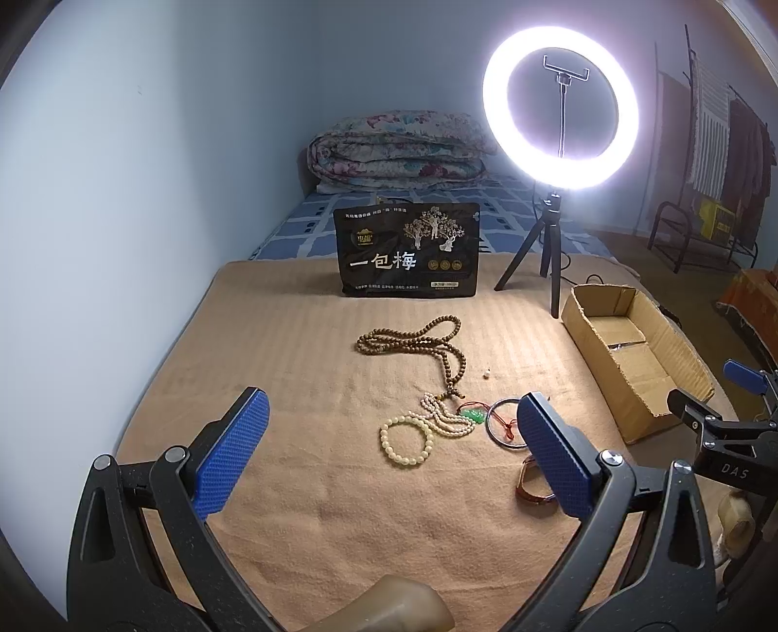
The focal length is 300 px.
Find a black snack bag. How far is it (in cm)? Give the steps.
Location: (409, 251)
Endpoints: (336, 250), (478, 250)
Size in the image = 478 - 336 = 142 px
True size: about 23.5 cm
Distance = focal length * true size / size in the image = 300 * 23.5 / 142 = 49.6 cm
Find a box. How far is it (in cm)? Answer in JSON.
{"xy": [632, 350], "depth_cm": 36.2}
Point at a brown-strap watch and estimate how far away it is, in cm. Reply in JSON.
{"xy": [530, 489], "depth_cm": 23.5}
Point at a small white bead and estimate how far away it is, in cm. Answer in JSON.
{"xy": [485, 375], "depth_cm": 36.3}
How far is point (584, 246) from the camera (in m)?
0.705
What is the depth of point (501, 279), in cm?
52.7
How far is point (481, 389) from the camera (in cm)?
34.8
